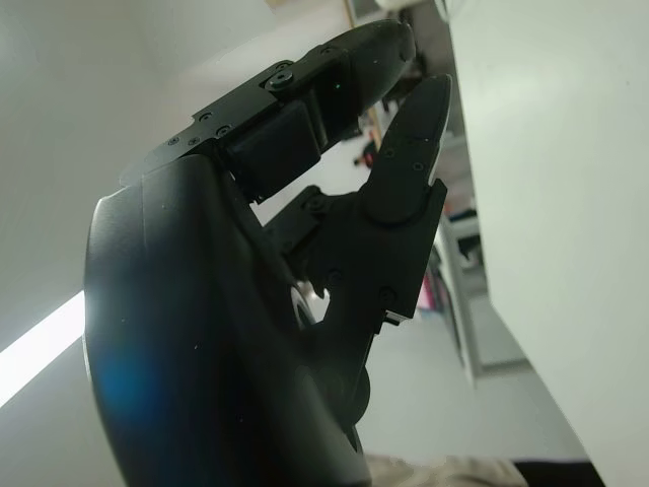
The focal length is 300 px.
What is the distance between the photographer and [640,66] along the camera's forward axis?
0.643 ft
